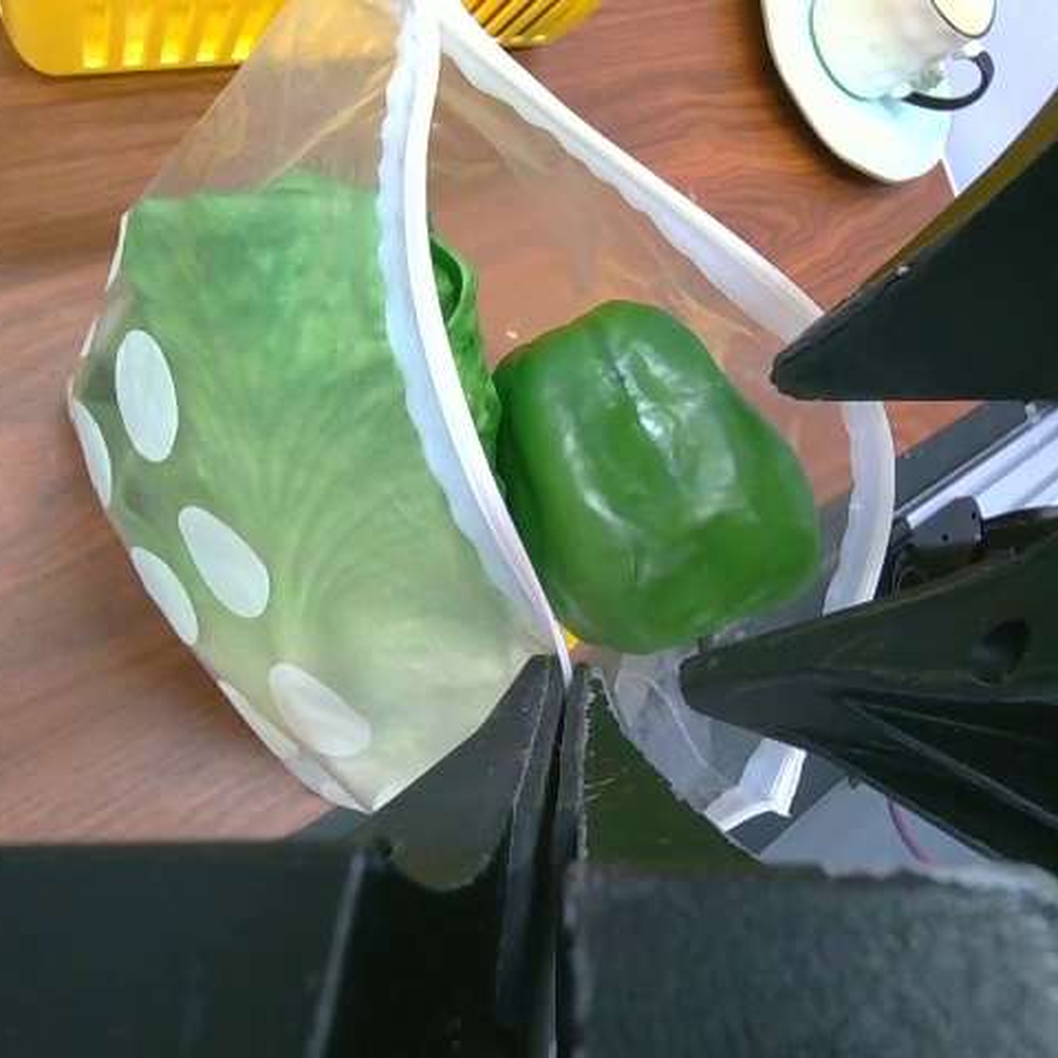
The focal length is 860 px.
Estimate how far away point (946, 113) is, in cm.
65.0
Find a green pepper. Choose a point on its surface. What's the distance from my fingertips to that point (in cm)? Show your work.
Where the fingertips would meet: at (568, 678), depth ≈ 14.8 cm
Green pepper: at (657, 486), depth ≈ 20.3 cm
Forward = object depth - fingertip depth = 20.3 - 14.8 = 5.5 cm
Right of the fingertips ≈ 1.8 cm
Down from the fingertips ≈ -3.6 cm
Total distance = sqrt(forward^2 + right^2 + down^2) = sqrt(5.5^2 + 1.8^2 + (-3.6)^2) = 6.8 cm
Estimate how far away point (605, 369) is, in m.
0.206
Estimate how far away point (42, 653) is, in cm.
30.8
